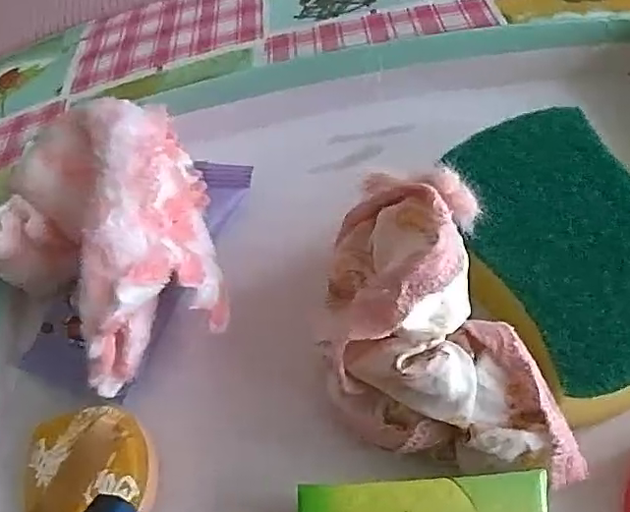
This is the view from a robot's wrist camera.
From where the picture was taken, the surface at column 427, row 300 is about 145 millimetres away.
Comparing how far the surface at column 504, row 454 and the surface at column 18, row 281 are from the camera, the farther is the surface at column 18, row 281.
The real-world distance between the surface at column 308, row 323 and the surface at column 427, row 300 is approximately 64 millimetres.
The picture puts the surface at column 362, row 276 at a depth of 169 millimetres.
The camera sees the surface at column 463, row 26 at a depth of 290 millimetres.
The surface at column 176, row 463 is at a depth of 182 millimetres.
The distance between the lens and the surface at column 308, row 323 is 200 millimetres.
